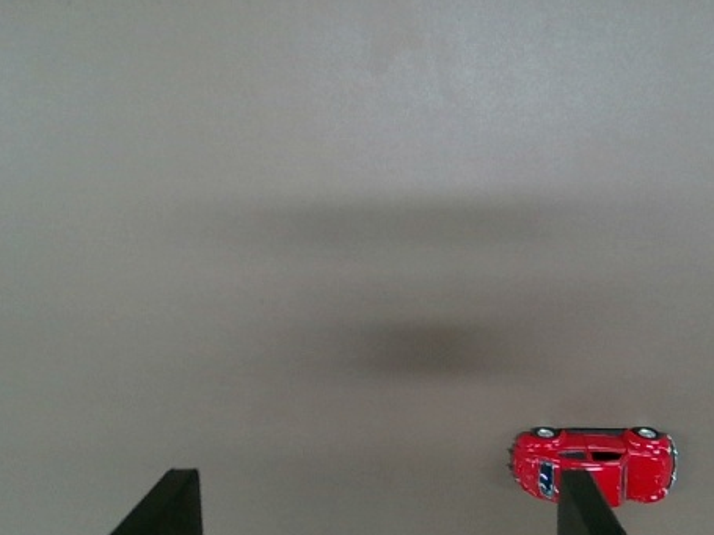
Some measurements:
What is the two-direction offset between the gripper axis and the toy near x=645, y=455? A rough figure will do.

147 millimetres to the right; 79 millimetres down

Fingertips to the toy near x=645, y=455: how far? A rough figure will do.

259 millimetres

